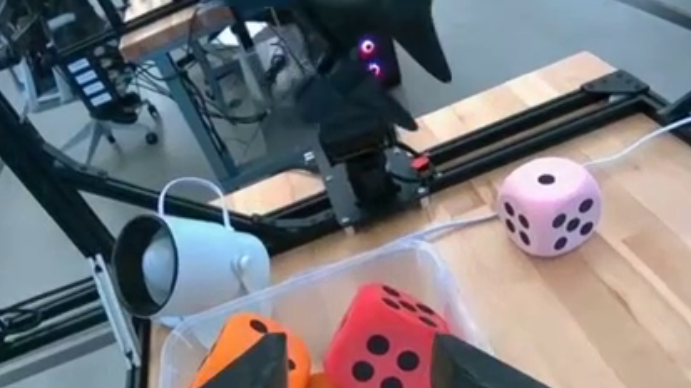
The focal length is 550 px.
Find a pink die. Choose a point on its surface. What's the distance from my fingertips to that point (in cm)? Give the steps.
Where the fingertips would meet: pixel (369, 358), depth ~ 10.9 cm
Pink die: pixel (549, 191), depth ~ 55.9 cm
Ahead = object depth - fingertip depth = 55.9 - 10.9 = 45.0 cm
Right of the fingertips ~ 22.9 cm
Down from the fingertips ~ -9.4 cm
Distance = sqrt(ahead**2 + right**2 + down**2) = sqrt(45.0**2 + 22.9**2 + (-9.4)**2) = 51.4 cm
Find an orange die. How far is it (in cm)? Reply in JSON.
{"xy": [245, 328], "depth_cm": 45.1}
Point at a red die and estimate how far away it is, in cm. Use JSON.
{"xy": [378, 353], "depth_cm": 41.8}
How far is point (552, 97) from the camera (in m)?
0.787
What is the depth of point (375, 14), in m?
0.392
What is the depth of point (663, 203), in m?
0.601
